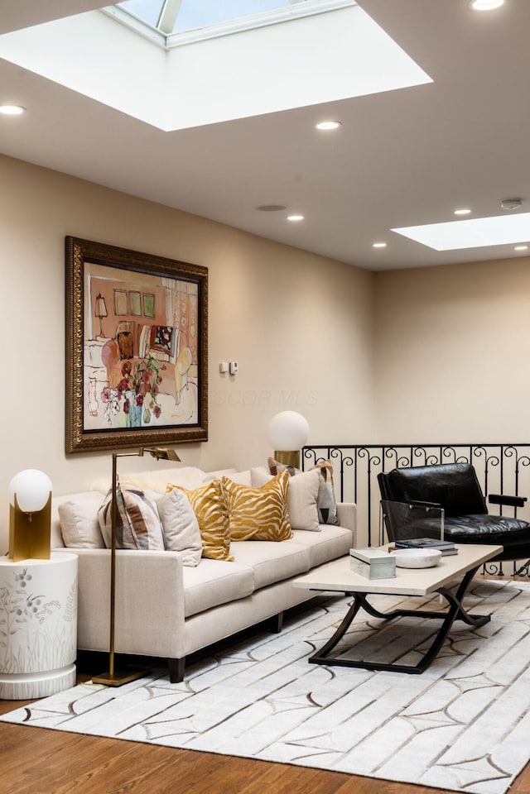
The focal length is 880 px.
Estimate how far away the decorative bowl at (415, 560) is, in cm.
464.8
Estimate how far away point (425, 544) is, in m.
5.09
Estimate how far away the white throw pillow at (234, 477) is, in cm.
623.4
